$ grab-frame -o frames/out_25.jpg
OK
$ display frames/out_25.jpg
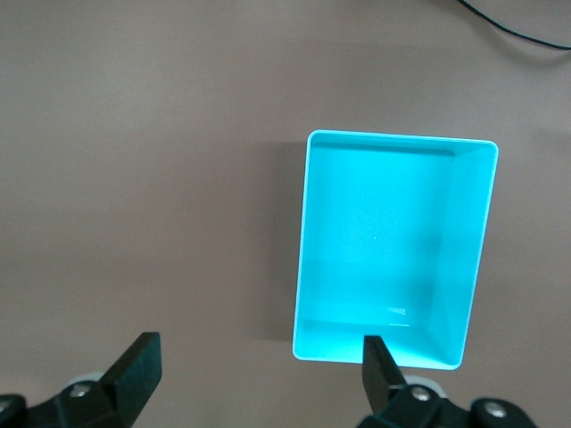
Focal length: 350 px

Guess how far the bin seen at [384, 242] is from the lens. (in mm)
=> 559 mm
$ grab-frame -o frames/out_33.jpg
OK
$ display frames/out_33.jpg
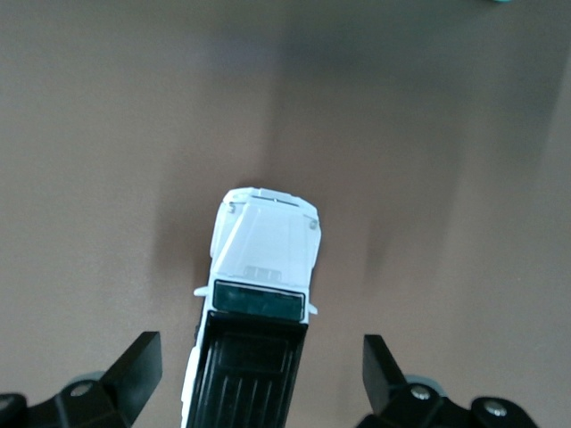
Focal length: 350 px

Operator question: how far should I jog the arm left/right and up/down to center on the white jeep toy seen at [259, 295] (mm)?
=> Left 2 mm, up 27 mm
